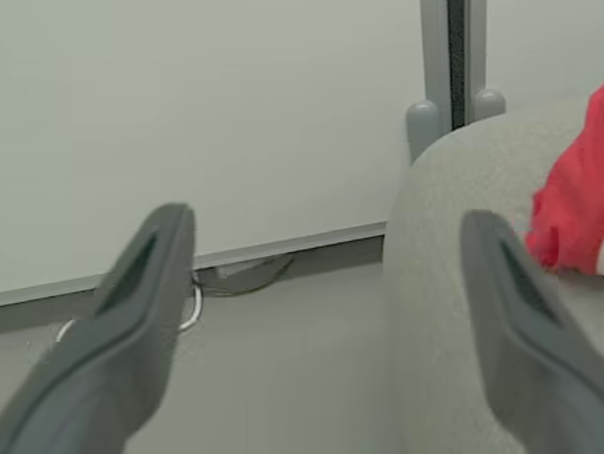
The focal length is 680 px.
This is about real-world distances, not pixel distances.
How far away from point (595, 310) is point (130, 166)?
0.599 meters

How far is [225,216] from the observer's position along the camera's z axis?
846mm

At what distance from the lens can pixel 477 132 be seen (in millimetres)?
495

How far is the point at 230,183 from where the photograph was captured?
0.819 metres

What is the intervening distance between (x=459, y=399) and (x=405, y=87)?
1.644ft

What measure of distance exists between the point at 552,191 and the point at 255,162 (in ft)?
1.684

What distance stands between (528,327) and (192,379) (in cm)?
75.8

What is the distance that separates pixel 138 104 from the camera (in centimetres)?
75.1

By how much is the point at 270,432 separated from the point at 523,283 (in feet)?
2.215

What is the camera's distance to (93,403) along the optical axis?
0.075m

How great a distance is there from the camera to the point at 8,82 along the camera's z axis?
723mm

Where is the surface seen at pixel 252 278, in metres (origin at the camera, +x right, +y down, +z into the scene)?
(-0.069, 0.071, 0.940)

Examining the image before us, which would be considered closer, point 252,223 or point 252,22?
point 252,22

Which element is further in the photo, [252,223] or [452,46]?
[252,223]

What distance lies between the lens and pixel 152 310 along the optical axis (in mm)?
89

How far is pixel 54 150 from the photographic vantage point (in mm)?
771

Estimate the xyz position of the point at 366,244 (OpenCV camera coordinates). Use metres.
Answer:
(0.093, 0.024, 0.974)

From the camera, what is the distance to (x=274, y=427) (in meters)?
0.736

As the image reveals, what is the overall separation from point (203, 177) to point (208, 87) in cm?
11.5

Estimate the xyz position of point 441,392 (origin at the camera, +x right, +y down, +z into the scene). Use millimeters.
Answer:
(74, 88, 361)
